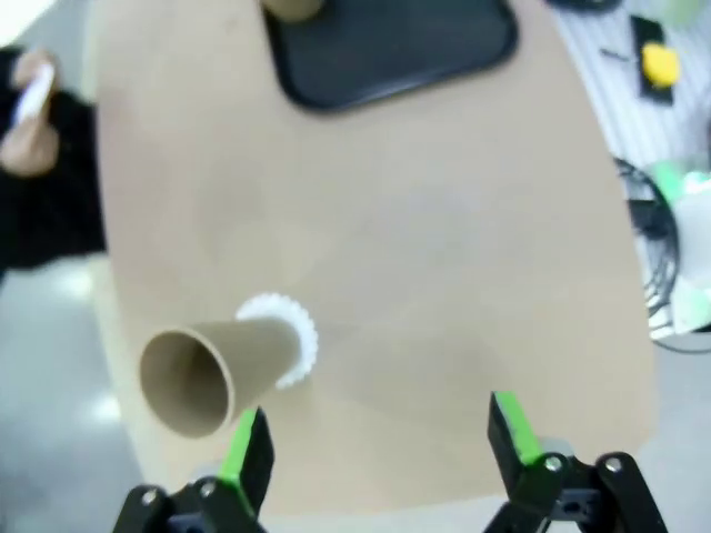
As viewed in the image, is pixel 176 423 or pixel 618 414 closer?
pixel 176 423

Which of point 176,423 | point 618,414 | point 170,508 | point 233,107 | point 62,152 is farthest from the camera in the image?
point 62,152

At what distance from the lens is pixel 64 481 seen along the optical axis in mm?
1645

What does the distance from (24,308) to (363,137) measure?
7.044 feet

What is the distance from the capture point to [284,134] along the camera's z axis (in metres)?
0.405

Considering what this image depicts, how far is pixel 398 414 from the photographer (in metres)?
0.389

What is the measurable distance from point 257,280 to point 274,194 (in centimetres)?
9.1

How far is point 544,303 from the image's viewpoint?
0.354 metres

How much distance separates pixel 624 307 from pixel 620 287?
0.068 feet

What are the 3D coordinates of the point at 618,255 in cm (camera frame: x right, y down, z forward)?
(25.5, -1.7, 33.5)

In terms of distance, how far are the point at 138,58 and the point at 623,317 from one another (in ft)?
2.199

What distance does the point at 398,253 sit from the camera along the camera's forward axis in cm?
38.3

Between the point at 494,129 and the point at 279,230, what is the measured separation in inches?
9.35

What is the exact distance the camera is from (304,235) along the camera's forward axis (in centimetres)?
40.2

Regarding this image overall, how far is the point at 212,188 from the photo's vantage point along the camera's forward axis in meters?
0.424

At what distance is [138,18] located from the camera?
455 millimetres

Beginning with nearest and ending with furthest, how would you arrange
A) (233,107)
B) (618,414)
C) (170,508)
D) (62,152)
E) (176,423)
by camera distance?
(170,508) → (176,423) → (618,414) → (233,107) → (62,152)

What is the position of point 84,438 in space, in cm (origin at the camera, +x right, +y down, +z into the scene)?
(-131.6, 80.3, 155.8)

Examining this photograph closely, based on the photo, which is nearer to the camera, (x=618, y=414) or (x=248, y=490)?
(x=248, y=490)

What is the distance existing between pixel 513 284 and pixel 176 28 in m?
0.522

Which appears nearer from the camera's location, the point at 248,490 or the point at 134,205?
the point at 248,490

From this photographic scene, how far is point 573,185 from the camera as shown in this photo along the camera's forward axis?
1.125ft

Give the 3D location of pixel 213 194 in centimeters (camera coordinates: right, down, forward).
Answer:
(-15.5, -8.7, 42.4)
